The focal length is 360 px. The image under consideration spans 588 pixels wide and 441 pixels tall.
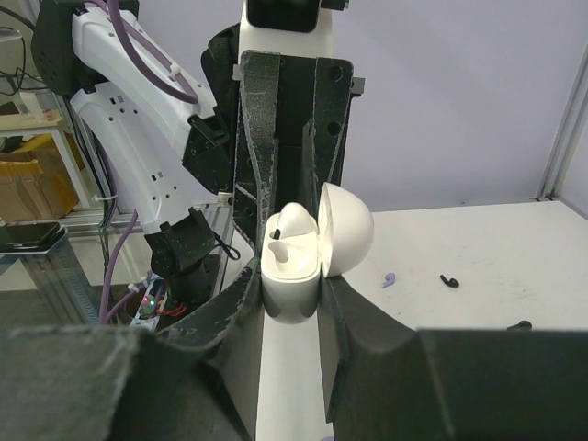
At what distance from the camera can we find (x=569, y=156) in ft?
2.502

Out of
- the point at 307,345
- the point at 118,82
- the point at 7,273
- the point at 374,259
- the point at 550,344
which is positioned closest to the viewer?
the point at 550,344

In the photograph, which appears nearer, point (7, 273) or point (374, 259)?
point (374, 259)

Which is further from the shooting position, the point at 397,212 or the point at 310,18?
the point at 397,212

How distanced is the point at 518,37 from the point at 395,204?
0.402 m

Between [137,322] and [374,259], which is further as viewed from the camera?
[374,259]

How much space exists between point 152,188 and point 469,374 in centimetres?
47.8

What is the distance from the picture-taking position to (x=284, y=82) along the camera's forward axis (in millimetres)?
197

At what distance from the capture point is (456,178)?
823 mm

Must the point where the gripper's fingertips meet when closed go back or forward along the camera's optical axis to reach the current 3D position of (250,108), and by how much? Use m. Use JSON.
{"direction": "forward", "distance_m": 0.038}

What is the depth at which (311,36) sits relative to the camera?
20.1 cm

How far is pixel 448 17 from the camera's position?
645mm

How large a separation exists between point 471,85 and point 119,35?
2.123ft

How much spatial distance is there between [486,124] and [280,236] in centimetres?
77.9

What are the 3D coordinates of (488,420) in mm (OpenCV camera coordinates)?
(16, 16, 29)

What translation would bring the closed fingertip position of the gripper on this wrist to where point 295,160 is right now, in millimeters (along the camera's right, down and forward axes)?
(1, -55, 63)

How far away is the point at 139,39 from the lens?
1.178 feet

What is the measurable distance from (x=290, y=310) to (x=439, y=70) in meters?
0.719

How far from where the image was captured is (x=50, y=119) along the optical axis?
175.6 centimetres

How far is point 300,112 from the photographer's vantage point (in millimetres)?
204

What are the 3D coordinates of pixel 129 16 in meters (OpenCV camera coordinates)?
(-0.175, -0.217, 0.371)

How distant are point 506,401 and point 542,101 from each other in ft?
2.931

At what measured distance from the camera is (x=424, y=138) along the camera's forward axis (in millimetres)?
770

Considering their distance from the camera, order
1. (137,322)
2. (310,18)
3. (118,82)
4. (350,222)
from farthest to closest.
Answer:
(137,322) > (118,82) > (310,18) > (350,222)

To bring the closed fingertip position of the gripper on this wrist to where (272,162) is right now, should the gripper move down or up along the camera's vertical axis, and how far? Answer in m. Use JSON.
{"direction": "up", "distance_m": 0.048}

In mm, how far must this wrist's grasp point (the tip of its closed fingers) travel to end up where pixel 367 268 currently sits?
481

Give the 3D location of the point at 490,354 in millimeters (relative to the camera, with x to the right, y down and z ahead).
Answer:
(18, 12, 33)
